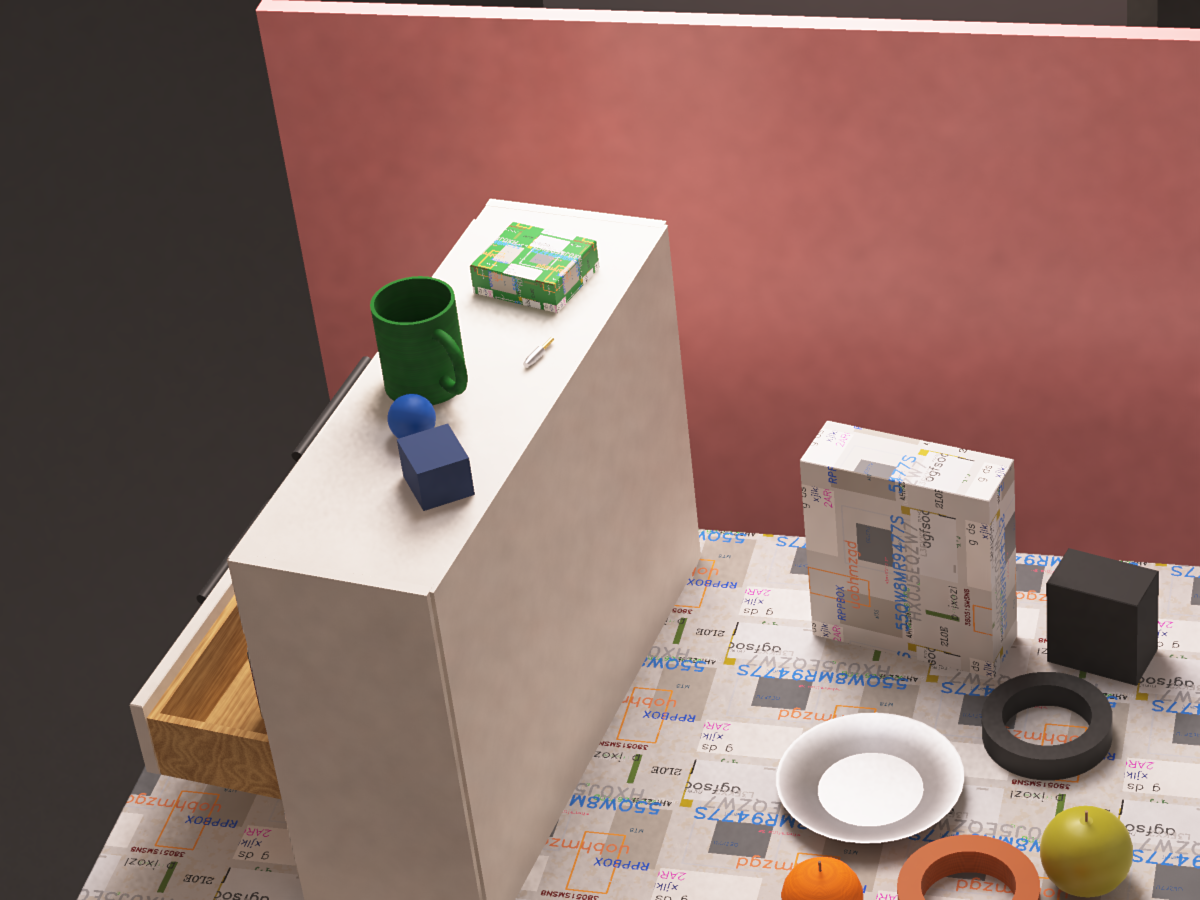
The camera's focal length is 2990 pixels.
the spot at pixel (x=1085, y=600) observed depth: 2.57 metres
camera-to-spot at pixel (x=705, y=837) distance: 2.51 metres
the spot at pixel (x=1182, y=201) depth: 2.70 metres
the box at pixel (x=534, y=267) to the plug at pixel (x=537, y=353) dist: 0.10 metres
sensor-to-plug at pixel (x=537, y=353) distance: 2.43 metres
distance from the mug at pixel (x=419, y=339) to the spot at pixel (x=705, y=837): 0.49 metres
